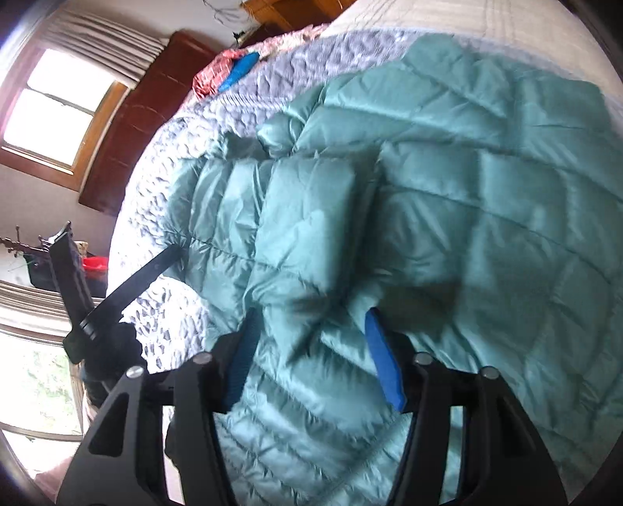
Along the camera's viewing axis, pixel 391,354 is 8.1 centimeters out.
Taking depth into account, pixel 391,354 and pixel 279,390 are 13.9 centimeters apart.
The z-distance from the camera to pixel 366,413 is 14.0 centimeters.
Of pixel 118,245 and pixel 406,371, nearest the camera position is pixel 406,371.
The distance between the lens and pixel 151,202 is 36.9 centimeters.
